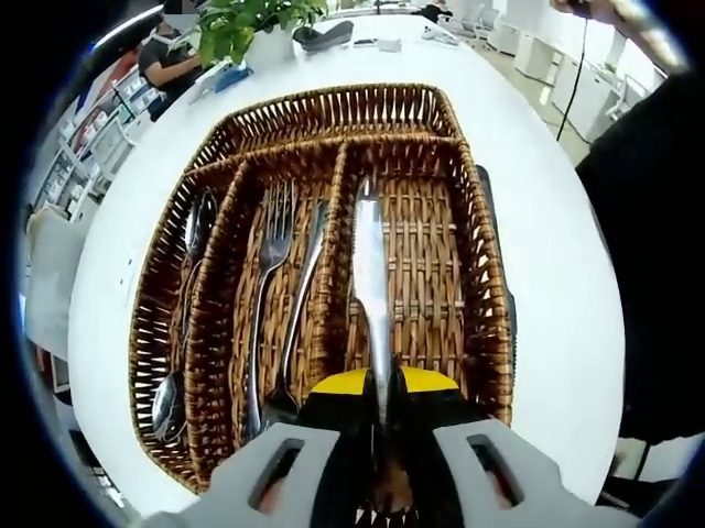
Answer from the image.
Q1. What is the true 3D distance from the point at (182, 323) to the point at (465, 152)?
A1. 10.0 inches

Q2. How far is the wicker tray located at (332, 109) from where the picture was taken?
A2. 7.9 inches

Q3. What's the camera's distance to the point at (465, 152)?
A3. 5.1 inches

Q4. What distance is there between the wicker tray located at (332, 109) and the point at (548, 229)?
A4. 9.5 inches

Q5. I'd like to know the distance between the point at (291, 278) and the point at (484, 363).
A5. 5.2 inches

